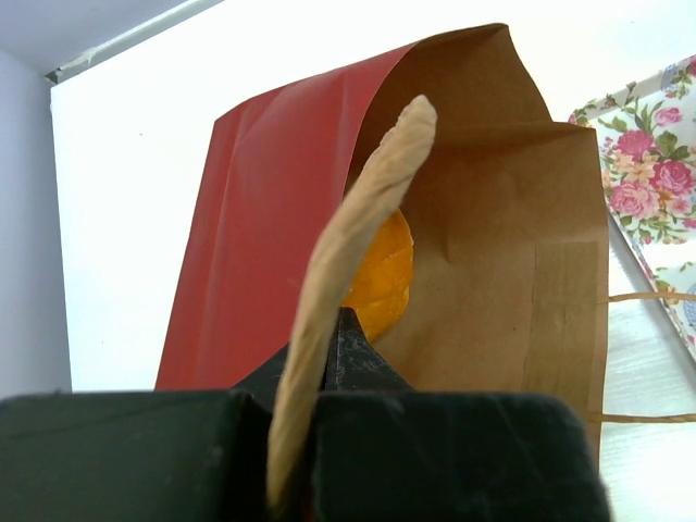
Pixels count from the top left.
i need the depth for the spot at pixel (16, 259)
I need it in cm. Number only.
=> 47.9
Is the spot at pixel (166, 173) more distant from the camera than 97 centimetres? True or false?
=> False.
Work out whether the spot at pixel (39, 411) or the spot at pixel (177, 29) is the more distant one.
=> spot at pixel (177, 29)
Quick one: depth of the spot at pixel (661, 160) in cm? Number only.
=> 33.8
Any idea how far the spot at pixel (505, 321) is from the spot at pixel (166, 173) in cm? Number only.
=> 39.0
